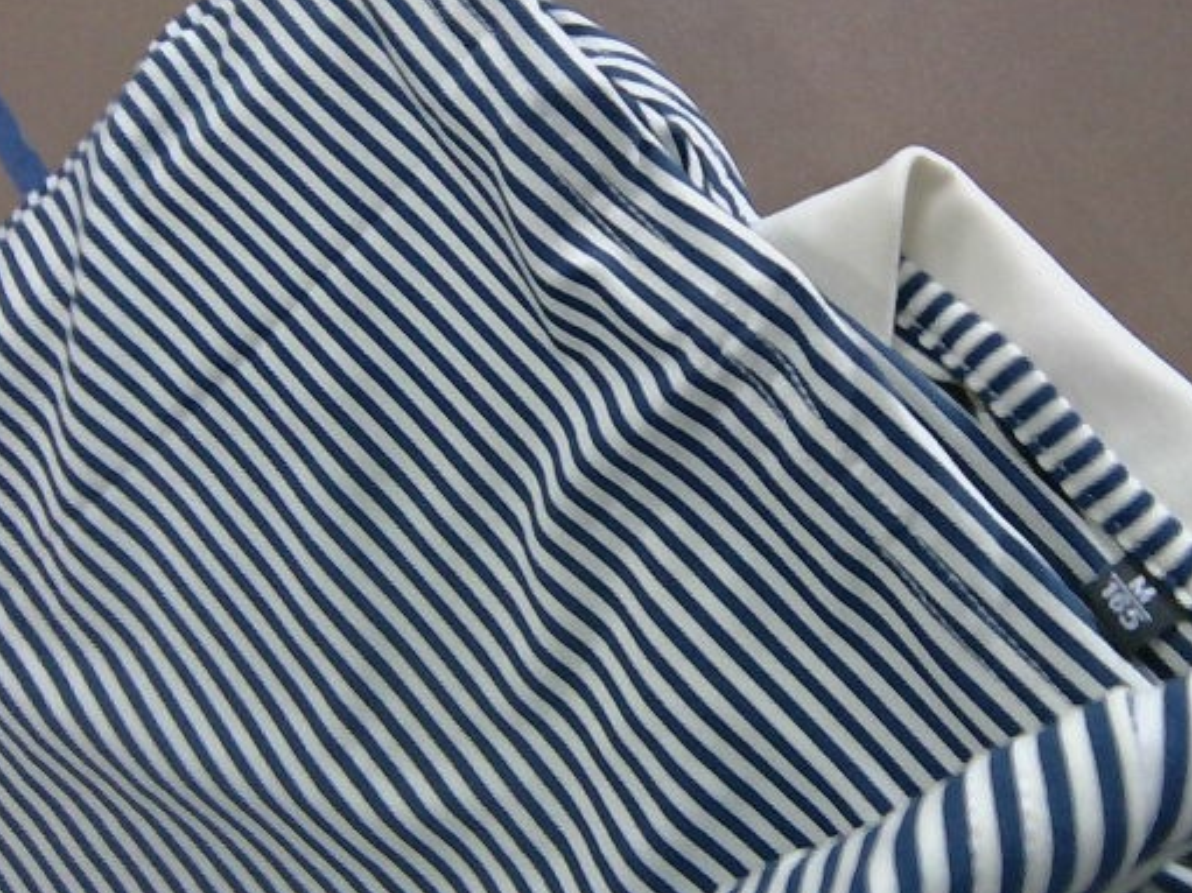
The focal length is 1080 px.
width of the small black tag in millimetres? Roughly is fine. Answer: 12mm.
How far off is the small black tag from whoever took this picture in millimetres? Roughly is fine. Answer: 199mm.
